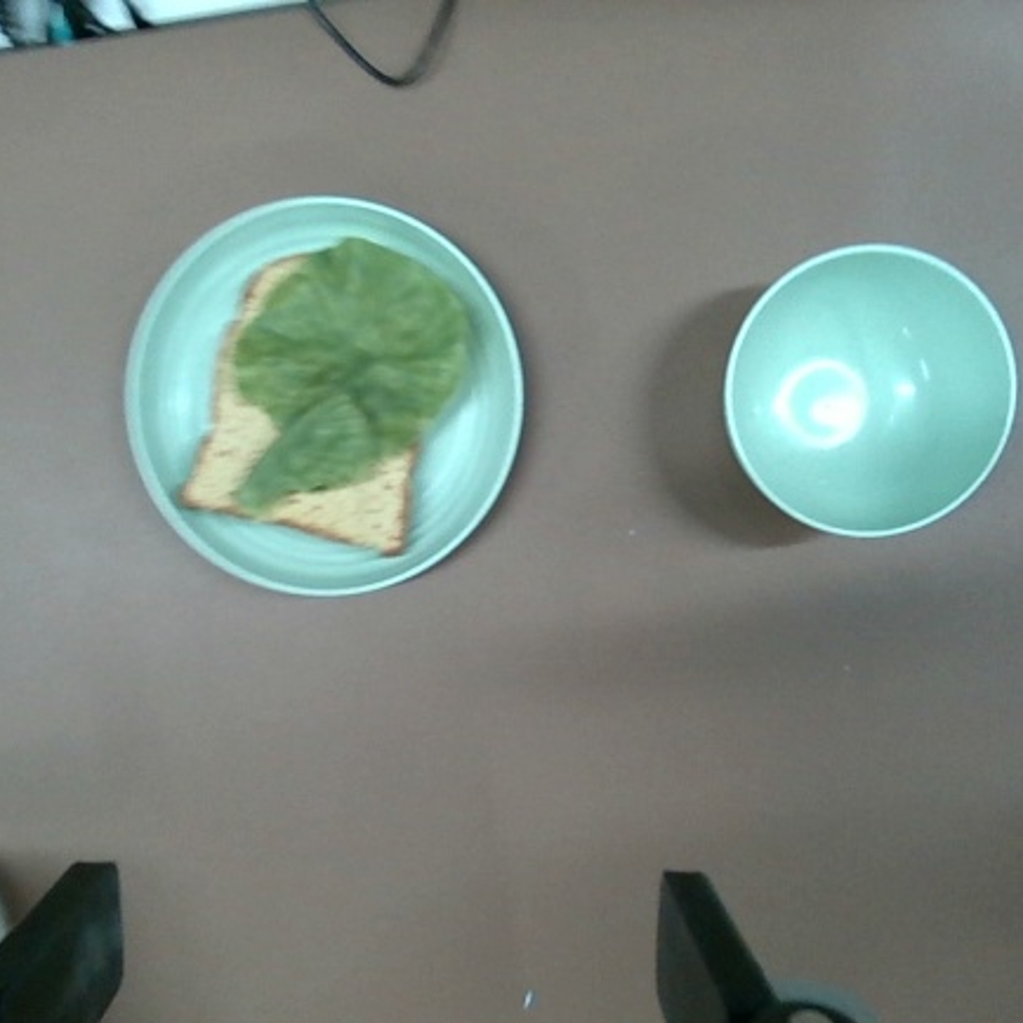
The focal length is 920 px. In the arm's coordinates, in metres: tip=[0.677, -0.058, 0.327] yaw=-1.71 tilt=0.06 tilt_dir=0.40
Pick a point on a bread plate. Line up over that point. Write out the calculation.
Bread plate: at (470, 449)
Going straight down, the gripper lands at: (447, 667)
Error right in the picture ≈ 0.014 m
Error up in the picture ≈ 0.114 m
Picture right, in the arm's axes = (cos(yaw), sin(yaw)) = (cos(-1.71), sin(-1.71)) = (-0.139, -0.990)
Picture up, in the arm's axes = (-sin(yaw), cos(yaw)) = (0.990, -0.139)
Move = error right · picture right + error up · picture up = 0.014 · (-0.139, -0.990) + 0.114 · (0.990, -0.139) = (0.111, -0.030) m
Goal = tip + move = (0.677, -0.058) + (0.111, -0.030) = (0.788, -0.088) m
Length of the move = √(0.111² + (-0.030)²) = 0.115 m
Lined up before the move (within 0.02 m)? 0.115 ≥ 0.02, so no
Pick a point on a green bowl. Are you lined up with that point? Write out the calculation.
Green bowl: at (873, 371)
Going straight down, the gripper lands at: (447, 667)
Error right in the picture ≈ 0.217 m
Error up in the picture ≈ 0.150 m
Picture right, in the arm's axes = (cos(yaw), sin(yaw)) = (cos(-1.71), sin(-1.71)) = (-0.139, -0.990)
Picture up, in the arm's axes = (-sin(yaw), cos(yaw)) = (0.990, -0.139)
Move = error right · picture right + error up · picture up = 0.217 · (-0.139, -0.990) + 0.150 · (0.990, -0.139) = (0.118, -0.236) m
Goal = tip + move = (0.677, -0.058) + (0.118, -0.236) = (0.795, -0.294) m
Length of the move = √(0.118² + (-0.236)²) = 0.264 m
Lined up (within 0.02 m)? 0.264 ≥ 0.02, so no
